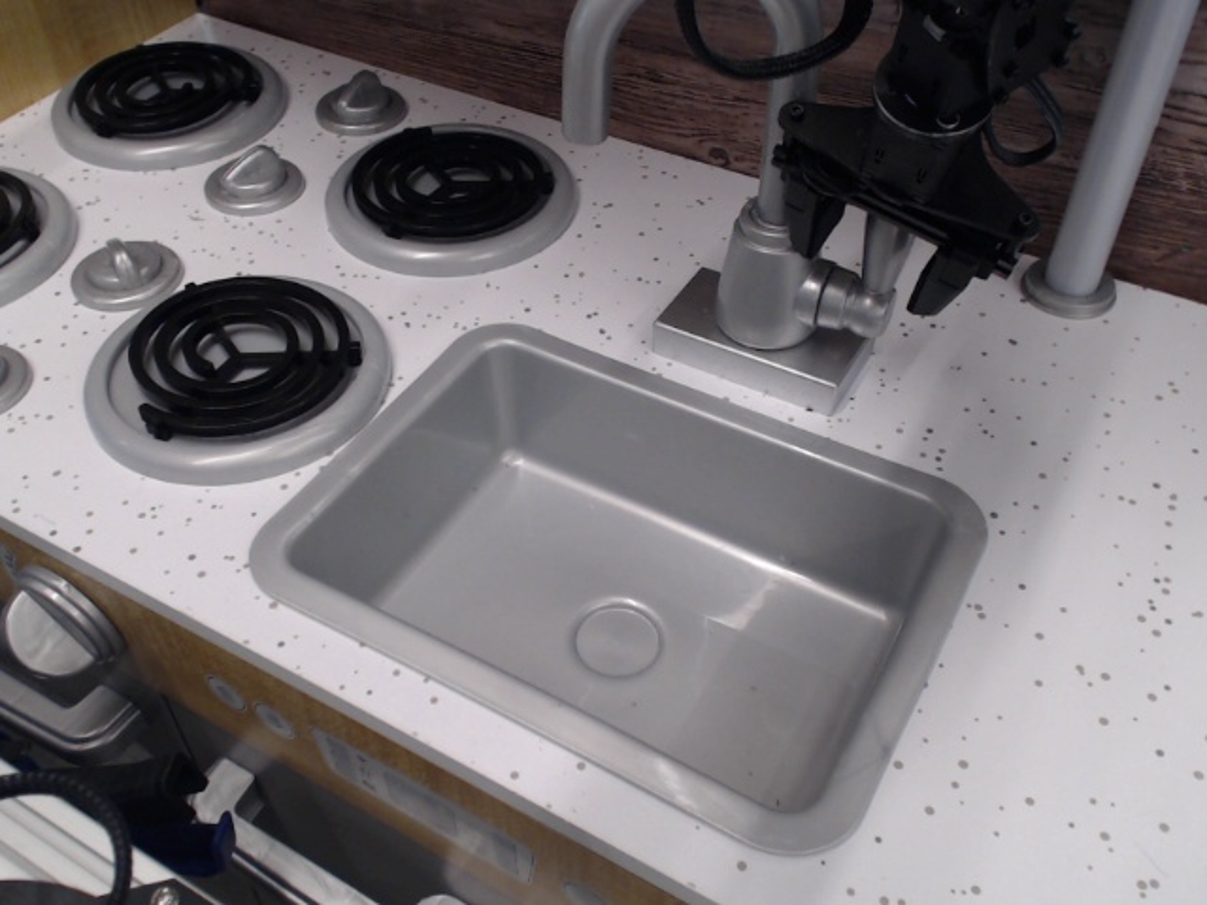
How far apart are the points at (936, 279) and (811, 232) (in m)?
0.058
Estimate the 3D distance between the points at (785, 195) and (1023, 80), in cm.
11.0
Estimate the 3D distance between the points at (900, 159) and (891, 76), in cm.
3.2
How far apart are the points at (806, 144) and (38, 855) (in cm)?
34.3
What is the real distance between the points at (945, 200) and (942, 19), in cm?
8.2
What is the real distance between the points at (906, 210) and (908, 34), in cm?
8.6
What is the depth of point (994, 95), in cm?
35.9
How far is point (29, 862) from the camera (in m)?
0.268
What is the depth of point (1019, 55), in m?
0.346
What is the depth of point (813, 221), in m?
0.464
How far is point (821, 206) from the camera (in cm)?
46.2
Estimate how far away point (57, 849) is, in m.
0.271
